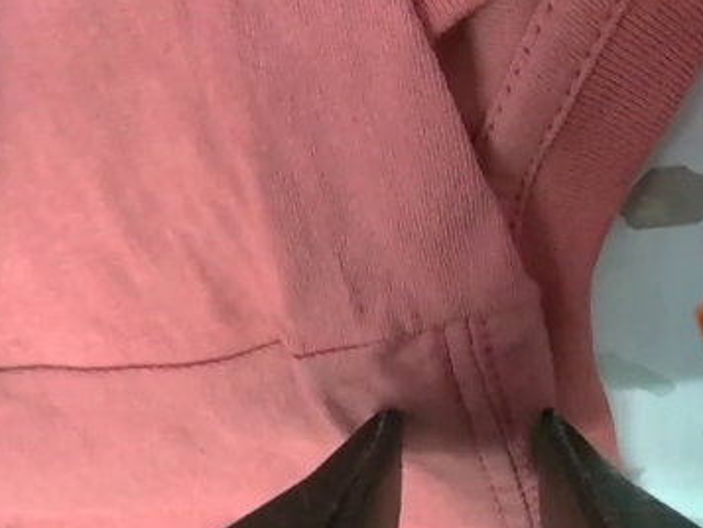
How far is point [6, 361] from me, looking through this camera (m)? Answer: ~0.165 meters
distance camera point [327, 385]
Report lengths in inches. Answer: ~5.8 inches
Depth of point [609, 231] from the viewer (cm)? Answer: ~13.0 centimeters
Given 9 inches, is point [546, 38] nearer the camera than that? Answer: Yes
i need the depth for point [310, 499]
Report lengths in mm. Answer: ~99 millimeters
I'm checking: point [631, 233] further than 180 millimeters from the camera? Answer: No
